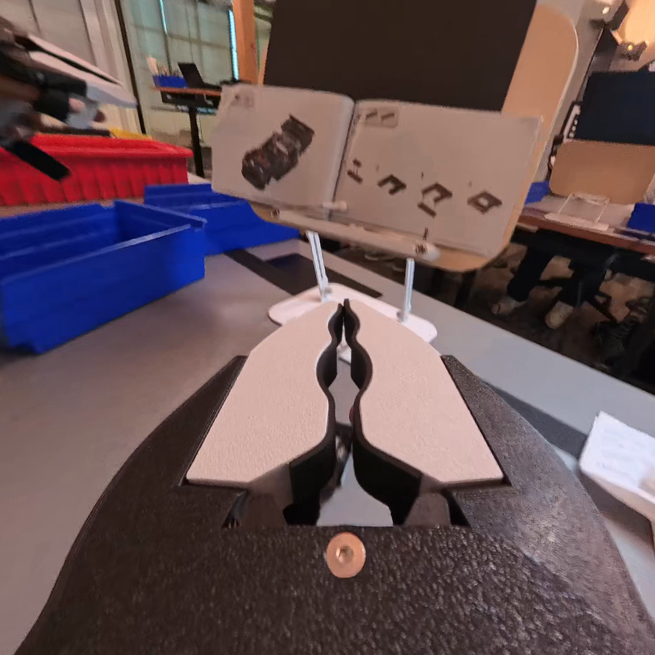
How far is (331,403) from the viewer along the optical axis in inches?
3.19

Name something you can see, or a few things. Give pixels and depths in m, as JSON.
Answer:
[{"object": "grey table", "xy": [81, 421], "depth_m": 0.327}, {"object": "red bin", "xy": [81, 170], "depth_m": 0.716}, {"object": "open instruction booklet", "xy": [378, 157], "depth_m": 0.343}]

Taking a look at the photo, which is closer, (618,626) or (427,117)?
(618,626)

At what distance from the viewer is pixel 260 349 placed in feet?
0.33

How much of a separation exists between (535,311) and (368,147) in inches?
86.50

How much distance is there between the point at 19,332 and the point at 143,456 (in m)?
0.42

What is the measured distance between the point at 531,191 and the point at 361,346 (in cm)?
184.5

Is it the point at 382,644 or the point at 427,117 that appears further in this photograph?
the point at 427,117

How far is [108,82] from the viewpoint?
0.36m

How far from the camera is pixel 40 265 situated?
0.54 m

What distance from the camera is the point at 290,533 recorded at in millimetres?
53

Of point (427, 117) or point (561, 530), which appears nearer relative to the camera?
point (561, 530)

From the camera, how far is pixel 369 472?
72 millimetres

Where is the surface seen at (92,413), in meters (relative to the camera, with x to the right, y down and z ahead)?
(-0.225, 0.083, 0.335)

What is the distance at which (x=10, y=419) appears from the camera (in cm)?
32.5

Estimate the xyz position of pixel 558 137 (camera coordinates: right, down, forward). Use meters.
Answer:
(1.518, -1.238, 2.042)

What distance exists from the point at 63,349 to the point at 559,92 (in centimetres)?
58.1

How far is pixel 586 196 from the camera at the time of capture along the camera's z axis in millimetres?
1313
